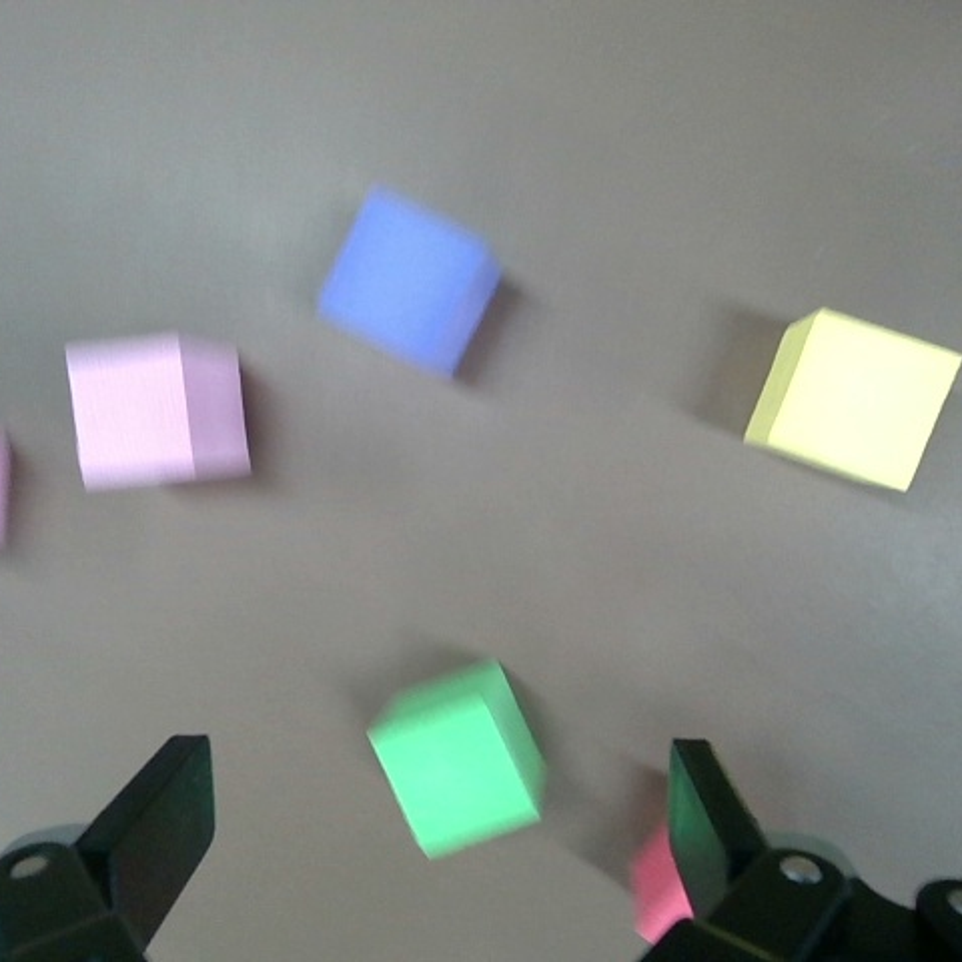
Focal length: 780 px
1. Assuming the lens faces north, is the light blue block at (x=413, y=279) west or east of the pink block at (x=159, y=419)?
east
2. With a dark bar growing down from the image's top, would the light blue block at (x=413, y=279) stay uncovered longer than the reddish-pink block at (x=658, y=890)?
no
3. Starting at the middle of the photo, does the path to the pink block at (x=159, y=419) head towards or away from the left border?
towards
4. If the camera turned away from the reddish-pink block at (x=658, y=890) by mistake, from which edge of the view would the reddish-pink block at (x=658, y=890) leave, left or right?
right
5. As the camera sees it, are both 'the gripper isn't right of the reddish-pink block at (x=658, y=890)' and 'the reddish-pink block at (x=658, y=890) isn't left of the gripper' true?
yes
